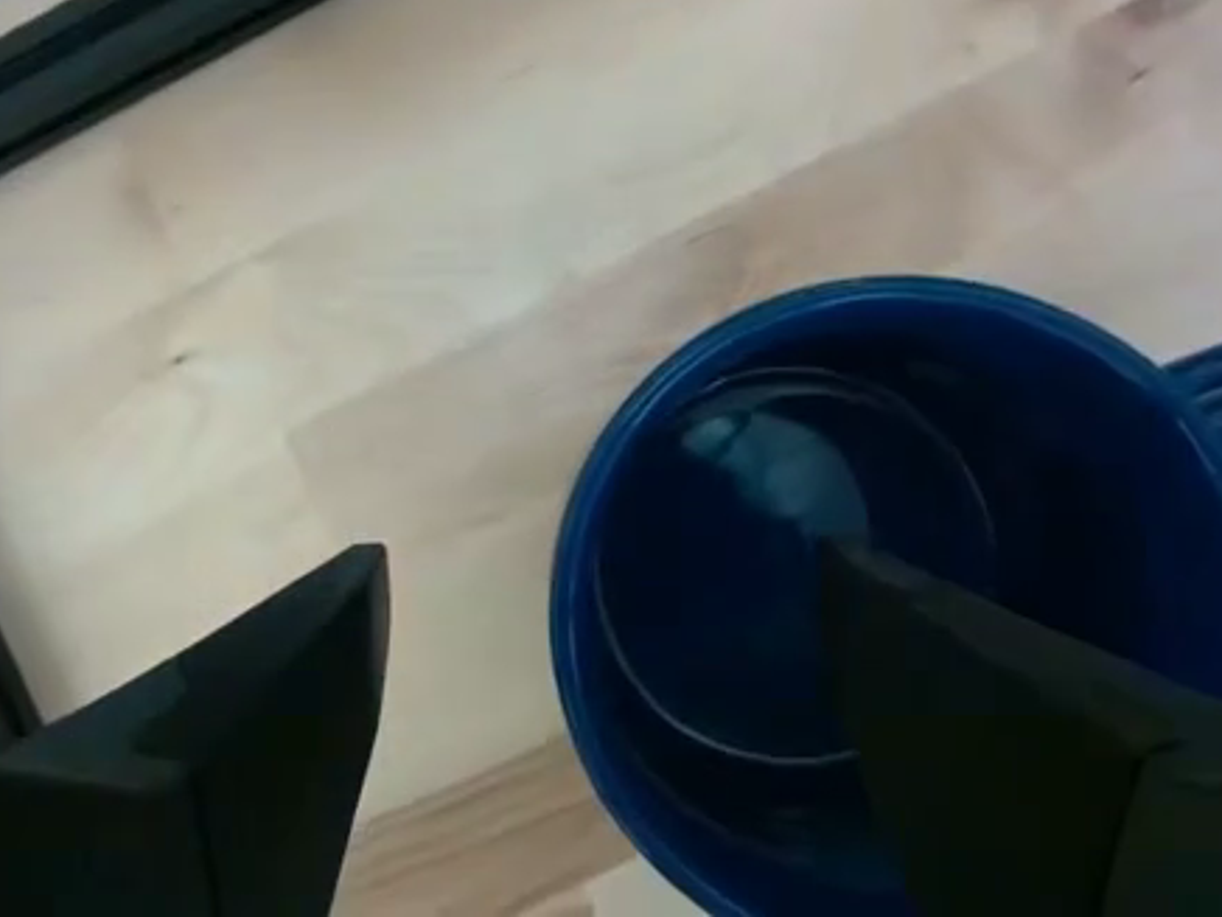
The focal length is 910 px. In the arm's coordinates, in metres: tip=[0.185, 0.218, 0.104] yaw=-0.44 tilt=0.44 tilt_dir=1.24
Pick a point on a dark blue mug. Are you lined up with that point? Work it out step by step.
Dark blue mug: at (909, 413)
Going straight down, the gripper lands at: (588, 566)
Error right in the image ≈ 0.075 m
Error up in the image ≈ 0.030 m
Image right, in the arm's axes = (cos(yaw), sin(yaw)) = (cos(-0.44), sin(-0.44)) = (0.905, -0.426)
Image up, in the arm's axes = (-sin(yaw), cos(yaw)) = (0.426, 0.905)
Move = error right × image right + error up × image up = 0.075 × (0.905, -0.426) + 0.030 × (0.426, 0.905) = (0.081, -0.005) m
New position = tip + move = (0.185, 0.218) + (0.081, -0.005) = (0.266, 0.213) m
Length of the move = √(0.081² + (-0.005)²) = 0.081 m
Lined up (within 0.02 m)? 0.081 ≥ 0.02, so no
